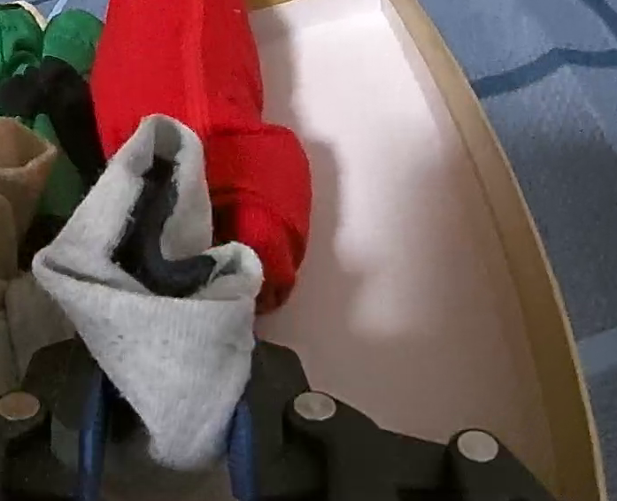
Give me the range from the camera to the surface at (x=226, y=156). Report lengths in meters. That's 0.133 m.
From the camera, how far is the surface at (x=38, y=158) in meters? Roughly 0.121 m.
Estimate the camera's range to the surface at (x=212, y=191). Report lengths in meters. Looks like 0.127 m.
